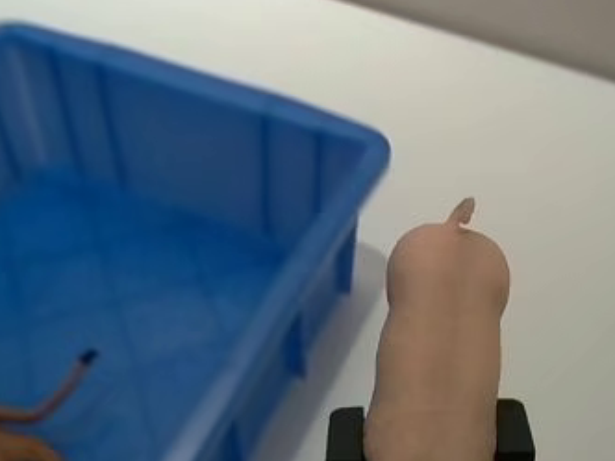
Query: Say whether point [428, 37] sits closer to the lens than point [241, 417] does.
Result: No
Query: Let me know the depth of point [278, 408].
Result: 11 inches
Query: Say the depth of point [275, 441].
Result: 10 inches
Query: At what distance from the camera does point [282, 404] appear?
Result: 11 inches
